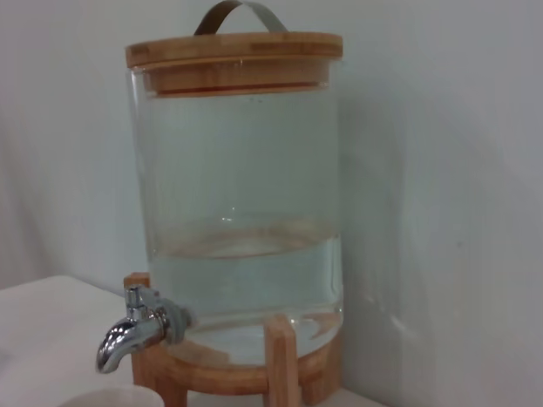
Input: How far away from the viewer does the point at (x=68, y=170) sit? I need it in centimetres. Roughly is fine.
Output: roughly 86 centimetres
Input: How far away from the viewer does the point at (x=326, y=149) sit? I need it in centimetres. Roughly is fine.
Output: roughly 37 centimetres
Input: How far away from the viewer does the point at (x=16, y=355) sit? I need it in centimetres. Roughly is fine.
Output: roughly 63 centimetres
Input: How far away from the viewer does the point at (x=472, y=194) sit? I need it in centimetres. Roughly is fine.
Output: roughly 40 centimetres
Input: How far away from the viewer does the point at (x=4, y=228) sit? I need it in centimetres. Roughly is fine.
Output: roughly 111 centimetres
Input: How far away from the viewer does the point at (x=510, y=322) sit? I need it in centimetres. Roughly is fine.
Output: roughly 40 centimetres
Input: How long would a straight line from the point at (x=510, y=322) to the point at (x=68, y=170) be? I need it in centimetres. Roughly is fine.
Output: roughly 70 centimetres
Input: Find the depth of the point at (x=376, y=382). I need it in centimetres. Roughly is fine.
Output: roughly 50 centimetres
